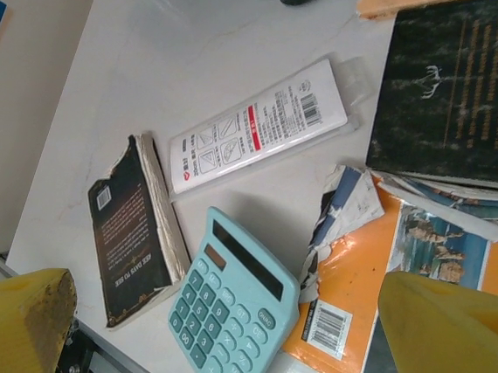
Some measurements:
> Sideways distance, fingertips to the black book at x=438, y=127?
Right by 153 mm.
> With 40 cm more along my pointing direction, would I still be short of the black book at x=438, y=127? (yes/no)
No.
